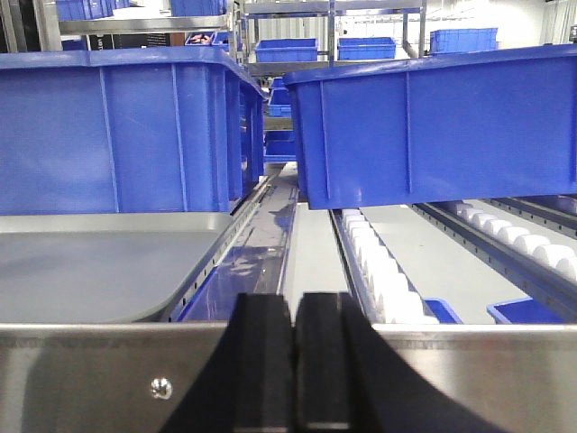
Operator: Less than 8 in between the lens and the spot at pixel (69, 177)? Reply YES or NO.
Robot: NO
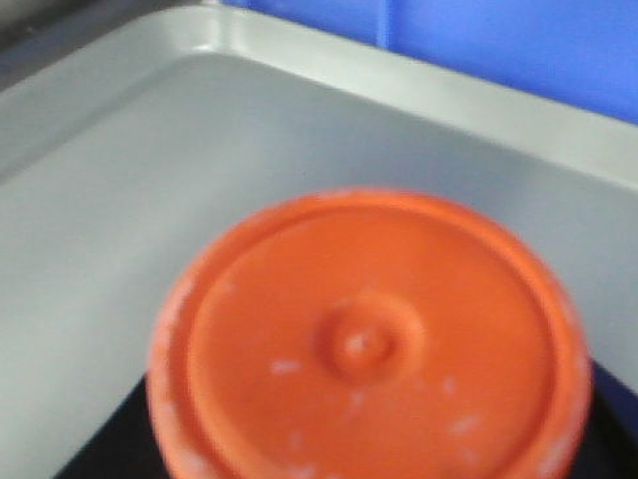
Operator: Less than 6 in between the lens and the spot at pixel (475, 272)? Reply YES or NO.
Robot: YES
